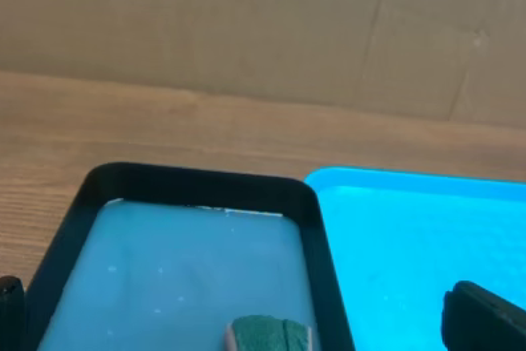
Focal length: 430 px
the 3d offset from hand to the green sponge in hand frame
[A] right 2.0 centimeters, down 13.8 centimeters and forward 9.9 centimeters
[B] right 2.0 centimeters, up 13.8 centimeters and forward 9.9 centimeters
A
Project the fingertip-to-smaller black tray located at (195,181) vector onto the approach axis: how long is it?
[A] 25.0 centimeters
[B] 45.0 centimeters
A
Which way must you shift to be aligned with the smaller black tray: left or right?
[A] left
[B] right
A
